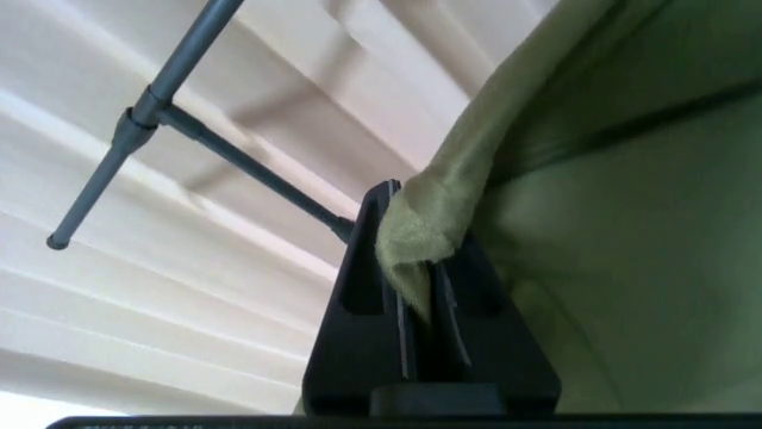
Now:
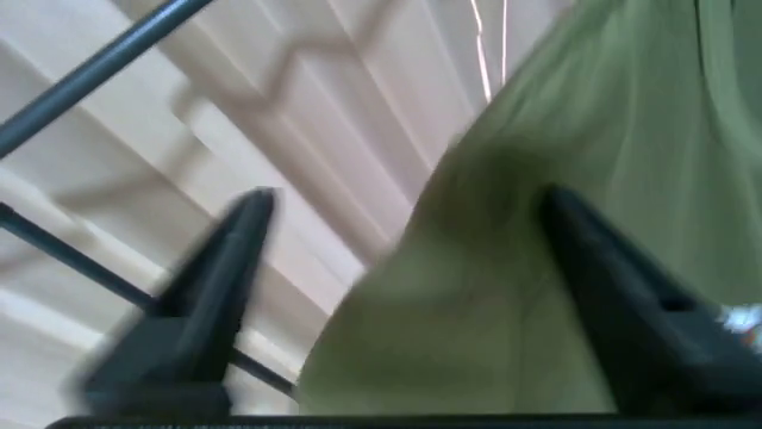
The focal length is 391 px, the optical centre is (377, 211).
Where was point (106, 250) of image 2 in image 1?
[277, 164]
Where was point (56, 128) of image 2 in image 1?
[223, 45]
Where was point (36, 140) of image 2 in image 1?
[209, 60]
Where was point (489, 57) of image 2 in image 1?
out of view
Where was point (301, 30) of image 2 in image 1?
out of view
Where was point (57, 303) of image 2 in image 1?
[244, 213]
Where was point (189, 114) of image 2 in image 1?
[345, 9]
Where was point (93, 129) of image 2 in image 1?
[253, 43]
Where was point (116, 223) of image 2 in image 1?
[282, 137]
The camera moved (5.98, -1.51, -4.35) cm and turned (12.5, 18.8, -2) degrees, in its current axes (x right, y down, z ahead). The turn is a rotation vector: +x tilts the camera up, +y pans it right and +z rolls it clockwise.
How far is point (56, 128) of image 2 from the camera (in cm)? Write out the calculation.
Match in image 1: (223, 45)
Lens distortion: small
Corrected for the turn = (223, 45) rotated by (-12.5, -18.8, 2) degrees = (71, 108)
Shift in y = 108 − 128 = -20 px
Pixels from centre = 108 − 211 = -103 px
Depth = (focal length × move down − pixels from centre × move ahead) / shift = (391 × (-1.51) − (-103) × (-4.35)) / (-20) = (-590.41 − 448.05) / (-20) = -1038.46 / (-20) = 51.9 cm
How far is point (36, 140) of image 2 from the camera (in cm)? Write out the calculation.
Match in image 1: (209, 60)
Lens distortion: small
Corrected for the turn = (209, 60) rotated by (-12.5, -18.8, 2) degrees = (49, 121)
Shift in y = 121 − 140 = -19 px
Pixels from centre = 121 − 211 = -90 px
Depth = (focal length × move down − pixels from centre × move ahead) / shift = (391 × (-1.51) − (-90) × (-4.35)) / (-19) = (-590.41 − 391.5) / (-19) = -981.91 / (-19) = 51.7 cm
